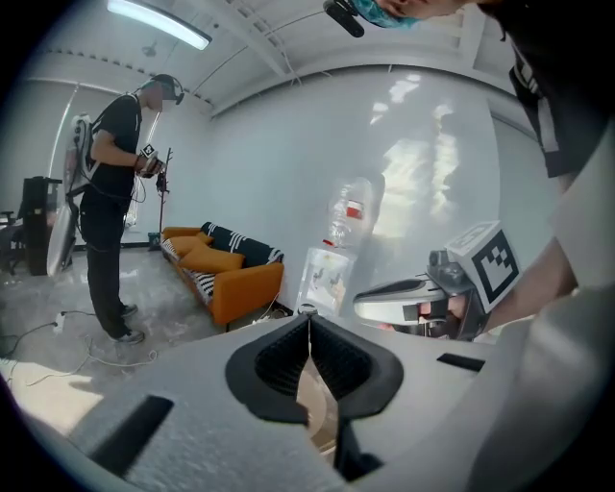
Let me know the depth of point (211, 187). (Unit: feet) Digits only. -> 7
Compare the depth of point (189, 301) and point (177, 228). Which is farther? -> point (177, 228)
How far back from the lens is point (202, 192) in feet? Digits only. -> 7
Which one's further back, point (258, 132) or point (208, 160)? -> point (208, 160)
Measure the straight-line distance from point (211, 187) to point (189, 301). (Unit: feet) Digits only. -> 6
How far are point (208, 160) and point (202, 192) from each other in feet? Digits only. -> 2
